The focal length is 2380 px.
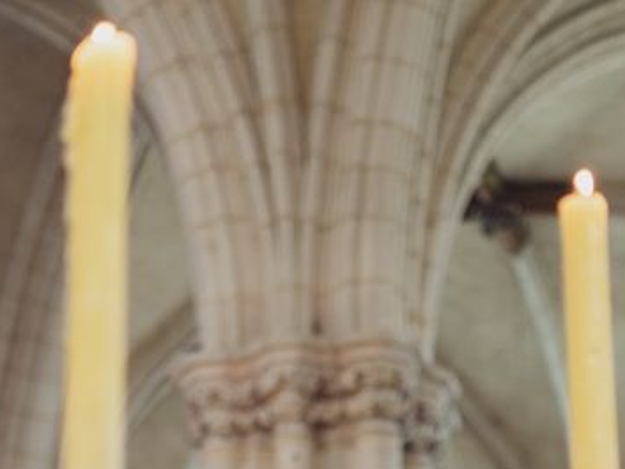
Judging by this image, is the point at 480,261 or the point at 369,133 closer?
the point at 369,133

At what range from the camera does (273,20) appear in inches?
492

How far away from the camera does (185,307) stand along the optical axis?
18.7 meters

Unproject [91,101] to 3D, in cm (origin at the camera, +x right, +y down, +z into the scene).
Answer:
(-26, -16, 280)

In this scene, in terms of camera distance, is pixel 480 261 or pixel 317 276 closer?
pixel 317 276

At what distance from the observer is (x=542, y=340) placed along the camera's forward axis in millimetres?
19037

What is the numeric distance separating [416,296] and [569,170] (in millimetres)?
5563

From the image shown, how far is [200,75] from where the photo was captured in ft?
40.8

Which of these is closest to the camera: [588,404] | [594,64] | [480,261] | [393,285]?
[588,404]

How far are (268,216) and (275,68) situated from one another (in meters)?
0.81

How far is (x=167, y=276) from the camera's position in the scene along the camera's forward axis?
1849 cm

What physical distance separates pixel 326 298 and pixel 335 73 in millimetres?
1262

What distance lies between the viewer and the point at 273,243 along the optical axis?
12.1m

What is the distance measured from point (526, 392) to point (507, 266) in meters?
1.68

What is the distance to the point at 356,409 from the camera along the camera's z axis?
37.7 ft

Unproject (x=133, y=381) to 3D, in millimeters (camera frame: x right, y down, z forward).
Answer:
(-1421, 1169, 19004)

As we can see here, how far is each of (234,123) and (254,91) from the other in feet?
0.72

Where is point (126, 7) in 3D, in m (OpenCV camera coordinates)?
(-0.97, -1.19, 12.52)

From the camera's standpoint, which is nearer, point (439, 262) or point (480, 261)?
point (439, 262)

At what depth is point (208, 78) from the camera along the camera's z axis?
12431 millimetres

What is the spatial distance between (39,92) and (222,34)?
4358mm

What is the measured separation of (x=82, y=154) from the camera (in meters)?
2.75

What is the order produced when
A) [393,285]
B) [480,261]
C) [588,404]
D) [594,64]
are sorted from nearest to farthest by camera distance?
[588,404]
[393,285]
[594,64]
[480,261]
